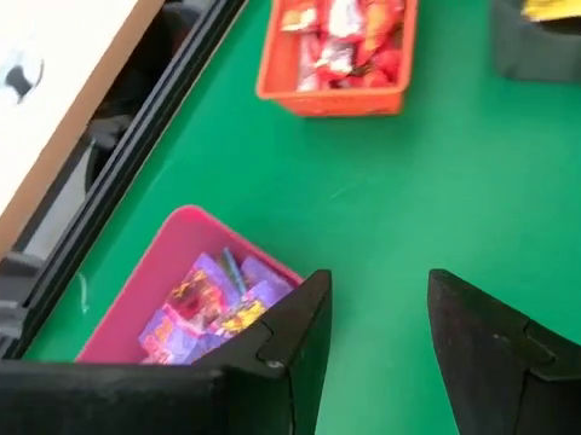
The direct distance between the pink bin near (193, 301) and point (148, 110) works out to 21.0 centimeters.
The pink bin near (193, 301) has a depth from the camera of 29.8 centimeters.
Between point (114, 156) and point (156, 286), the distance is 16.1 centimeters.
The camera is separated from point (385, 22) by 29.1 centimeters.
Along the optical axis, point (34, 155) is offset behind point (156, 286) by 12.5 centimeters.
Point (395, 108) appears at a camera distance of 30.3 centimeters.
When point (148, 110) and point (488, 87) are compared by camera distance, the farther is point (148, 110).
